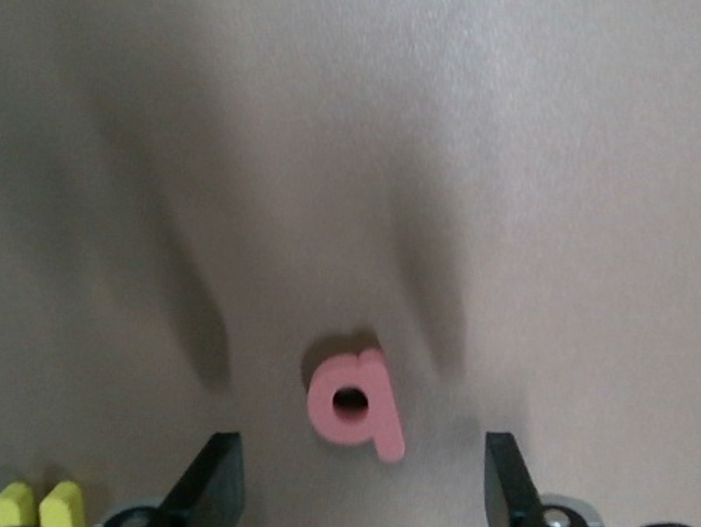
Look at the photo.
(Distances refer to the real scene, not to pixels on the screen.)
The direct distance between the point at (315, 2) and the point at (146, 208) works out to 7.3 cm.
By my estimate, the point at (202, 412) is 18.3 cm from the camera.
The point at (202, 412) lies at a distance from the point at (651, 318) of about 13.8 cm.
The camera sees the point at (106, 144) at a depth of 16.3 cm.
